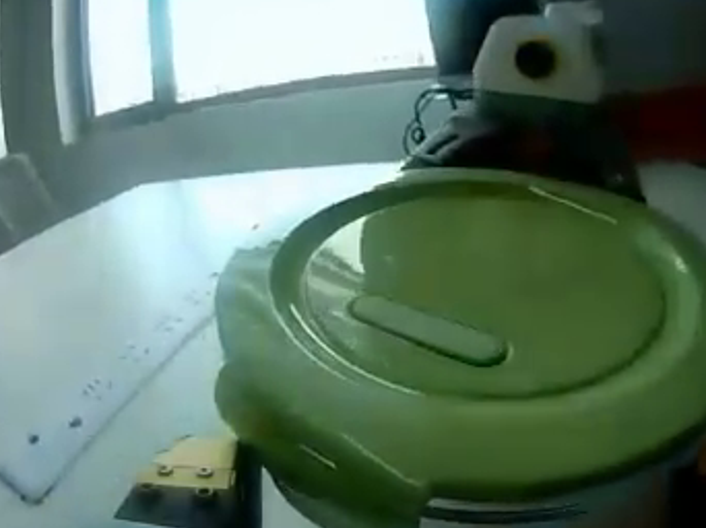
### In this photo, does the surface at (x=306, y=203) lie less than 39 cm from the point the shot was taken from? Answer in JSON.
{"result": false}

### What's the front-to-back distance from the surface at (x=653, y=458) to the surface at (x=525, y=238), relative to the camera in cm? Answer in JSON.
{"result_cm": 7.9}

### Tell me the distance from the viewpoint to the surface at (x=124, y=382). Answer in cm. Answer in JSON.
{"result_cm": 24.8}

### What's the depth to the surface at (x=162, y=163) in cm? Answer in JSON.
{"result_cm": 152.3}

